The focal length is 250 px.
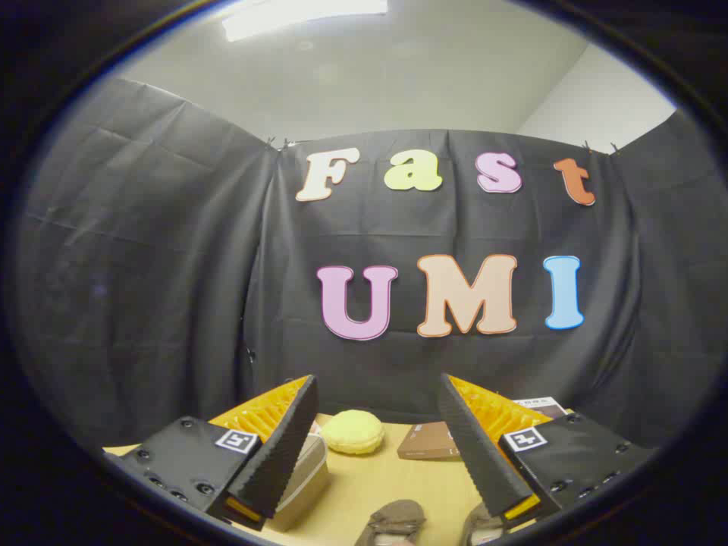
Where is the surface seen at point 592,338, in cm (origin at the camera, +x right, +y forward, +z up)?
(84.0, 59.5, -27.2)

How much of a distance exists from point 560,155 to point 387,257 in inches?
39.88

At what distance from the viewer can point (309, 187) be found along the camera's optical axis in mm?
1106

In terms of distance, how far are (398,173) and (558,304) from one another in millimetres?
876

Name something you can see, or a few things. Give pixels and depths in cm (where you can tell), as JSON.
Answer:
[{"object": "storage box", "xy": [304, 474]}, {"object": "yellow round sponge", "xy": [353, 432], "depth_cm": 48.0}, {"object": "brown flat packet", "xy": [429, 440], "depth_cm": 46.8}, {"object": "pale wooden table", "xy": [380, 478]}]

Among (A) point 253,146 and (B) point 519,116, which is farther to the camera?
(B) point 519,116

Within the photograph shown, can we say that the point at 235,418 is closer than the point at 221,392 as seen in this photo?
Yes

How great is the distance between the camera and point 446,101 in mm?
1504

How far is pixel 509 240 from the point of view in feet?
2.597

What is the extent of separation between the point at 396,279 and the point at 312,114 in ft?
5.693

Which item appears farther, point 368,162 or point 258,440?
point 368,162

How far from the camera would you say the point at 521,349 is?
698mm

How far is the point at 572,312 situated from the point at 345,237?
941 millimetres

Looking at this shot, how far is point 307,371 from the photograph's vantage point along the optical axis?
91.8cm

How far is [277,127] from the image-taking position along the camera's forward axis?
1519 millimetres

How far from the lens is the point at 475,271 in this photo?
814 millimetres

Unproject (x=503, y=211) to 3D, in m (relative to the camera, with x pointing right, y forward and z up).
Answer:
(0.524, 0.818, 0.279)

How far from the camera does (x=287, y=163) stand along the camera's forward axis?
1.168 metres
